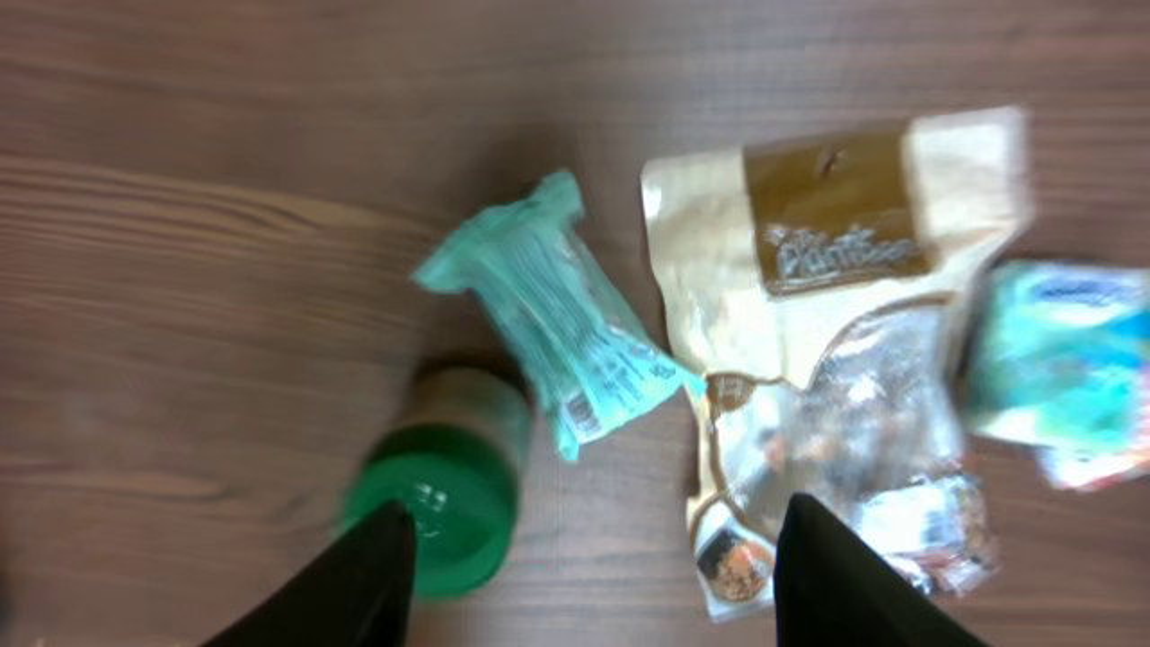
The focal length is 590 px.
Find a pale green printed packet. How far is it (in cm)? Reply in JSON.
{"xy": [513, 257], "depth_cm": 23.3}
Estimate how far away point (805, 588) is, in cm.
7.8
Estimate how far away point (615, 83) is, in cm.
24.4
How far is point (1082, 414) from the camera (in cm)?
23.0
